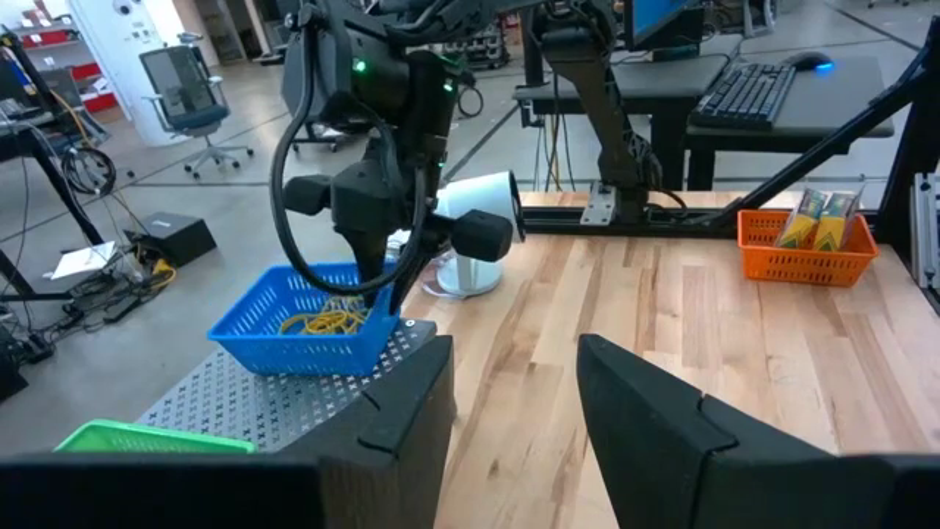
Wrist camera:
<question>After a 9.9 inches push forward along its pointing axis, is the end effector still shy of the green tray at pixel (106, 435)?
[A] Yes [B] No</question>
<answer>[B]</answer>
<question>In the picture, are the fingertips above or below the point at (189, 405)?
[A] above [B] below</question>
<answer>[A]</answer>
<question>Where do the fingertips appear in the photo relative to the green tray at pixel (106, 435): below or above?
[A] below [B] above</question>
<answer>[B]</answer>
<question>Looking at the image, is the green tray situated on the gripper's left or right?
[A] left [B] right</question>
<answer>[A]</answer>
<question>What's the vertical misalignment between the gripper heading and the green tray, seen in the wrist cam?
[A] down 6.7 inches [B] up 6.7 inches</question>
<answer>[A]</answer>
